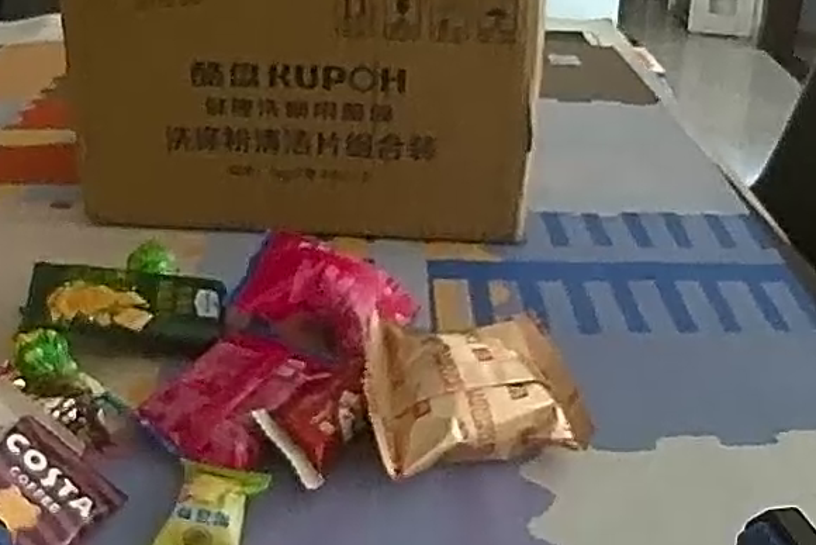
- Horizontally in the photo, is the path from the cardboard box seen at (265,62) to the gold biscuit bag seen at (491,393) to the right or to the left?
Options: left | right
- right
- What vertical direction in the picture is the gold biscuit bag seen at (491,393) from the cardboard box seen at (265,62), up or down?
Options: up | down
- down
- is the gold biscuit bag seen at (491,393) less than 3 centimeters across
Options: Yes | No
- No
